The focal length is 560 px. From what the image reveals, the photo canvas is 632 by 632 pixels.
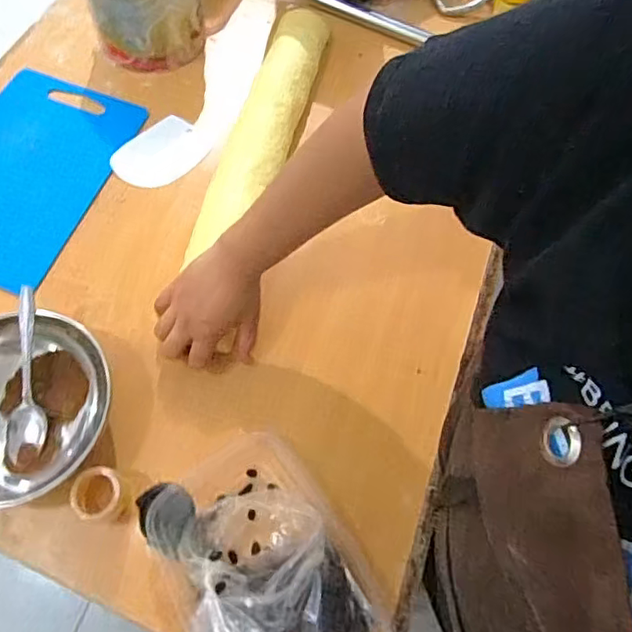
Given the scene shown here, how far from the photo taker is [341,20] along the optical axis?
0.777m

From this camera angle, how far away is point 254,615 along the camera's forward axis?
0.477 meters

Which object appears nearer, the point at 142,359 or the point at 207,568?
the point at 207,568

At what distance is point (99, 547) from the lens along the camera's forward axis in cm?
53.6

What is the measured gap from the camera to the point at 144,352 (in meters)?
0.610

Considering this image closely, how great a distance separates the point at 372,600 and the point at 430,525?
0.090 meters

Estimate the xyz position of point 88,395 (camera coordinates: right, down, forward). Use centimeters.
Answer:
(-22.5, 7.4, 55.5)

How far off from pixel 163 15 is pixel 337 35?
0.839ft

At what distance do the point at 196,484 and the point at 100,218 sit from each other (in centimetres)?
32.4

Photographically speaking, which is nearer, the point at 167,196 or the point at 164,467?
the point at 164,467

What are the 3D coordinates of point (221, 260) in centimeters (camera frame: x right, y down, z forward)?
(-9.1, -5.5, 52.7)

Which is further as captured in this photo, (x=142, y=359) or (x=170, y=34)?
(x=170, y=34)

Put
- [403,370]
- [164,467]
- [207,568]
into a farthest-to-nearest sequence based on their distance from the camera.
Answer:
1. [403,370]
2. [164,467]
3. [207,568]

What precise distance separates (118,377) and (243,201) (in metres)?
0.234

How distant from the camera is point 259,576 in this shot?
1.651ft

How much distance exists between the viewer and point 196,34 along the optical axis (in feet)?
2.329

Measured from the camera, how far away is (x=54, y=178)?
687 mm

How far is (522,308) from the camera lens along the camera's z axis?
0.378m

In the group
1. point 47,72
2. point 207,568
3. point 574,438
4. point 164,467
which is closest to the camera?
point 574,438

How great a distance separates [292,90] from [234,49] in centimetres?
14.1

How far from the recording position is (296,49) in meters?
0.707

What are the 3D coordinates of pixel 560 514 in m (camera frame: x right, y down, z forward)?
(0.098, 0.078, 0.254)

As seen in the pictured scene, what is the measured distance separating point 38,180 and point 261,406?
0.409m
